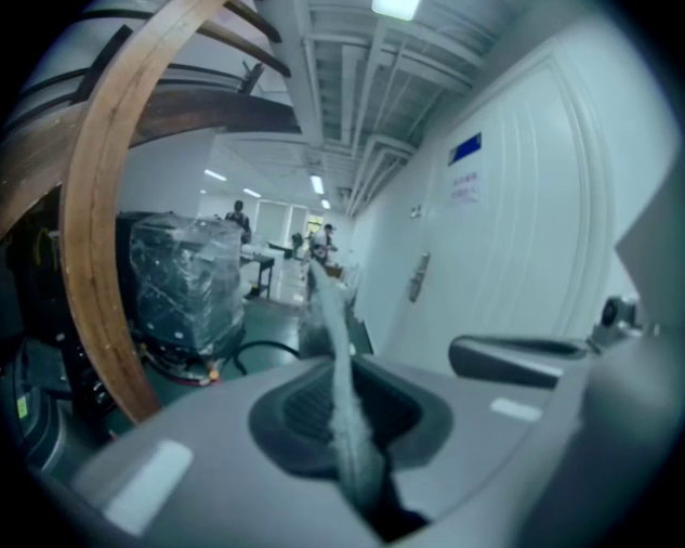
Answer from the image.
Point column 300, row 129 is at a depth of 163 centimeters.
From the lens, point column 380, row 167 is about 219 centimeters away.
Along the optical axis, point column 271, row 339 is offset behind point column 408, row 309 by 39 centimeters.
Checking point column 289, row 351 against point column 333, row 139, the one with less depth is point column 289, row 351.
From the lens, point column 337, row 135 is about 176 centimeters away.
The segment joining point column 271, row 339 and point column 300, row 129 has a length of 250 centimeters.
The distance of point column 337, row 135 from point column 408, row 309 is about 223 centimeters.
